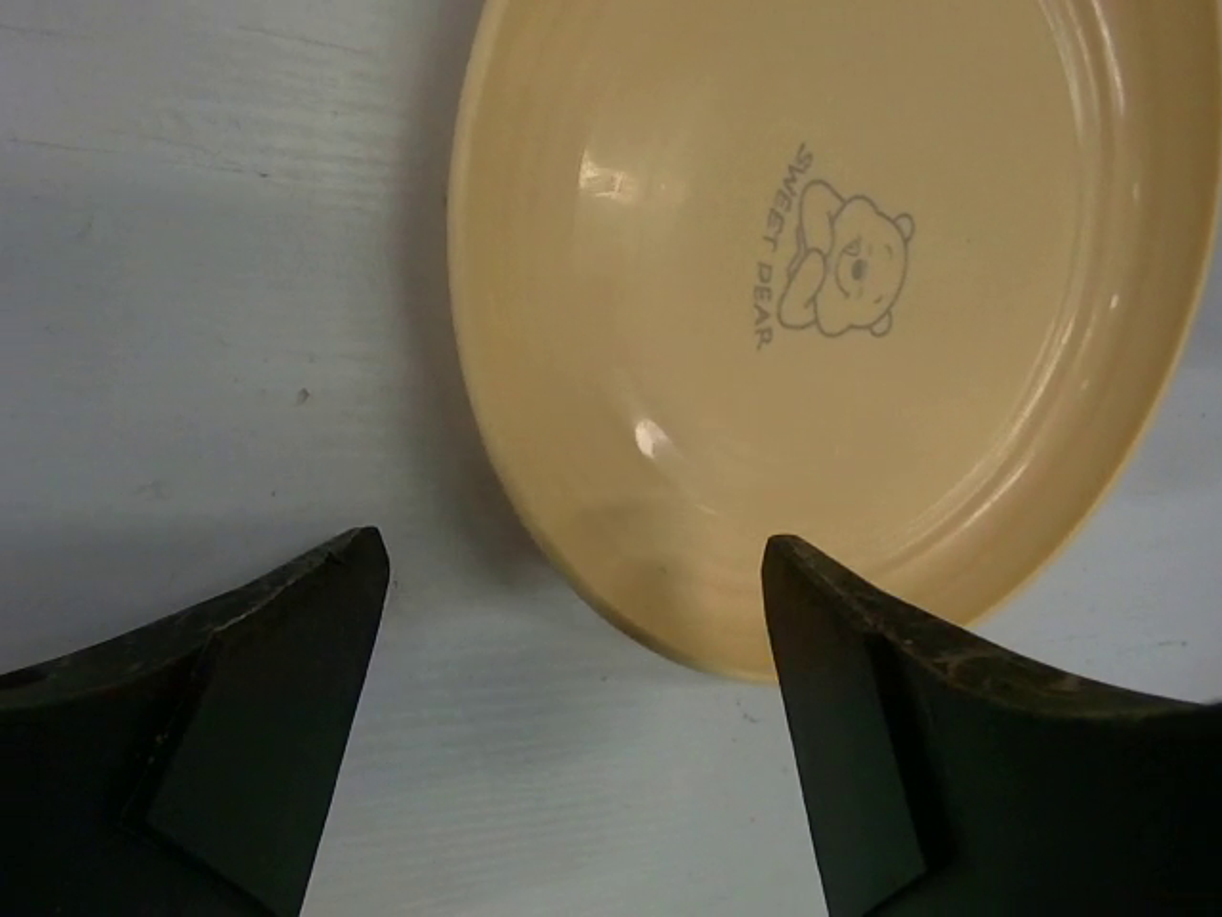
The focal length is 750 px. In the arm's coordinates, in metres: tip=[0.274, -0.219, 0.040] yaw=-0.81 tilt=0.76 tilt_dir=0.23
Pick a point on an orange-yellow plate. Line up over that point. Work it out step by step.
Orange-yellow plate: at (802, 287)
Where the gripper would land: (569, 550)
Offset right in the picture ≈ 0.064 m
Offset up in the picture ≈ 0.051 m
Picture right, in the arm's axes = (cos(yaw), sin(yaw)) = (cos(-0.81), sin(-0.81)) = (0.689, -0.724)
Picture up, in the arm's axes = (-sin(yaw), cos(yaw)) = (0.724, 0.689)
Move = offset right × picture right + offset up × picture up = 0.064 × (0.689, -0.724) + 0.051 × (0.724, 0.689) = (0.081, -0.011) m
Target = tip + move = (0.274, -0.219) + (0.081, -0.011) = (0.355, -0.230) m
Length of the move = √(0.081² + (-0.011)²) = 0.082 m
Lined up to begin with (within 0.02 m)? 0.082 ≥ 0.02, so no
